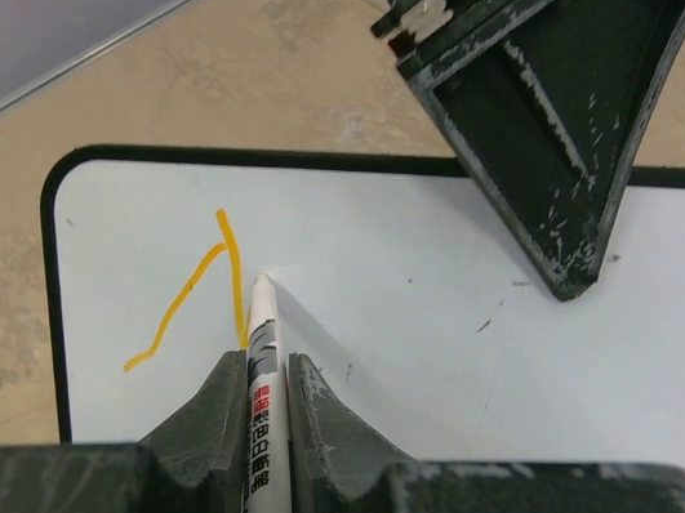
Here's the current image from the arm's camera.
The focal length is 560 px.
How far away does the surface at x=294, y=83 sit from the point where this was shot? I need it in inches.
I'd estimate 18.6 in.
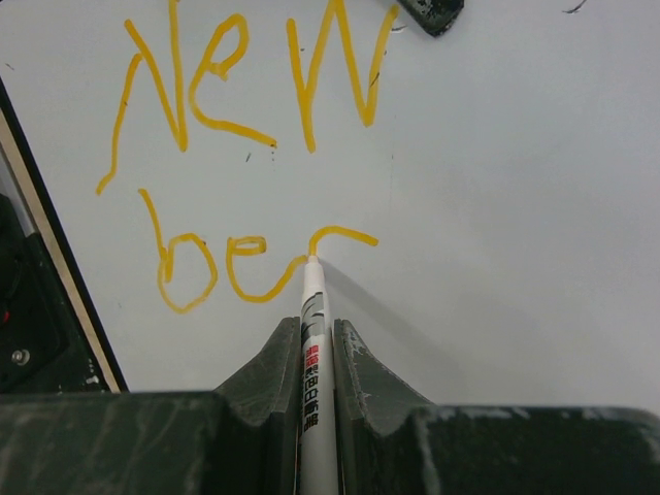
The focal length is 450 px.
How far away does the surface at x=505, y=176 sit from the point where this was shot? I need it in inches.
I'd estimate 6.1 in.
